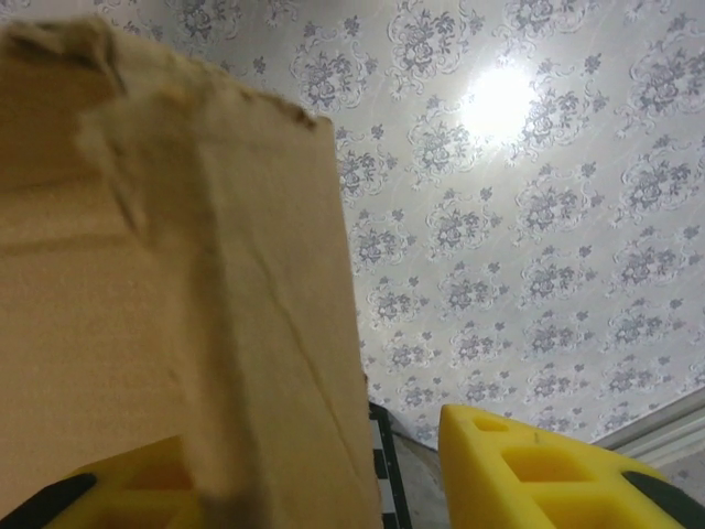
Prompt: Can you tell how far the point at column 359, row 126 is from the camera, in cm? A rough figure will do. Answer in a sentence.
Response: The distance between the lens and the point at column 359, row 126 is 38 centimeters.

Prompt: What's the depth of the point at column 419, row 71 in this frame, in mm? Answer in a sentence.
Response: The depth of the point at column 419, row 71 is 347 millimeters.

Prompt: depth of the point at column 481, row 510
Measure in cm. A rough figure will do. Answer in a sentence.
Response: The z-distance from the camera to the point at column 481, row 510 is 6 centimeters.

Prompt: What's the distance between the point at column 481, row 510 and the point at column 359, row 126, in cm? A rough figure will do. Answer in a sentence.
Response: Between the point at column 481, row 510 and the point at column 359, row 126, the distance is 36 centimeters.

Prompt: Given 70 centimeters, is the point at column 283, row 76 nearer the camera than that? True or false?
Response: True

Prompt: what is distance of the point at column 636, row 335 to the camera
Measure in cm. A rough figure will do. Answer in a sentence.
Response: The point at column 636, row 335 has a depth from the camera of 47 centimeters.

